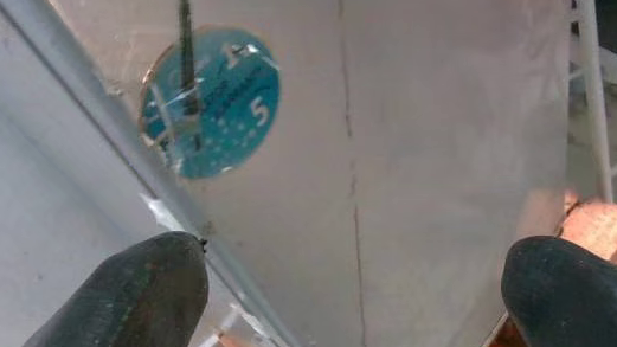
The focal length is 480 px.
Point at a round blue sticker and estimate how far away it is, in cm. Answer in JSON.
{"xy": [212, 100], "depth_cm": 22.3}
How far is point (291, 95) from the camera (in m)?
0.256
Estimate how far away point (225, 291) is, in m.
0.315
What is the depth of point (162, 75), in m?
0.203
